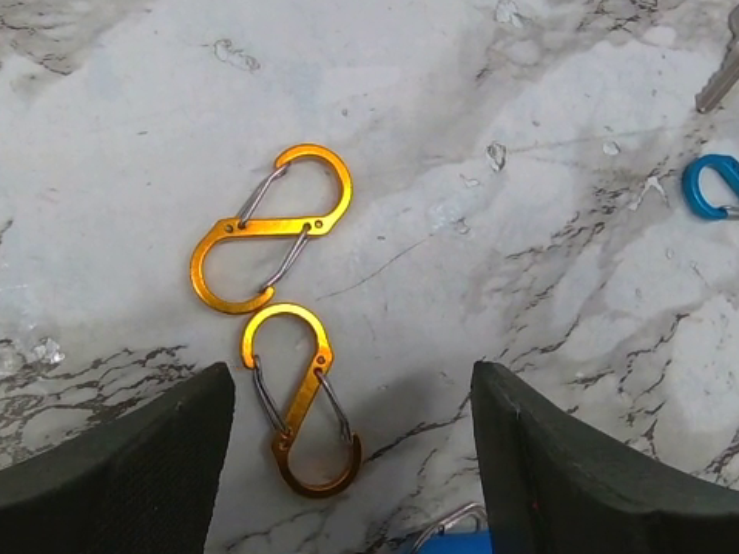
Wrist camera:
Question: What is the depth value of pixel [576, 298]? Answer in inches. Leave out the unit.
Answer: 7.2

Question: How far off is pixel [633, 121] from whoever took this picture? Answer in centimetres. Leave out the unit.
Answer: 19.7

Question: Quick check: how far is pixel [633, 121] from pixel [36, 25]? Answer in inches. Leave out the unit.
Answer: 6.8

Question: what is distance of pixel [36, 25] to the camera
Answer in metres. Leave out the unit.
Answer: 0.149

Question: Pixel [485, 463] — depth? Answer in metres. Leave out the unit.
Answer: 0.128

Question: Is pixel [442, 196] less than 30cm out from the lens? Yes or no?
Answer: Yes

